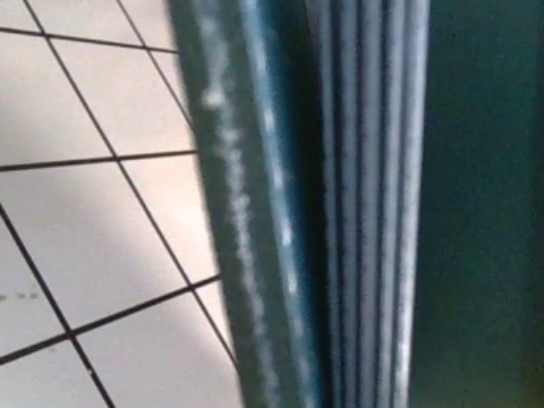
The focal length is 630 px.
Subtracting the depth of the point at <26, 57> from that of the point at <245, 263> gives -37.7 centimeters.
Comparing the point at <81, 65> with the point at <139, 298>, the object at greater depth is the point at <81, 65>.
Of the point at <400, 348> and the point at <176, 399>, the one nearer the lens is the point at <400, 348>.
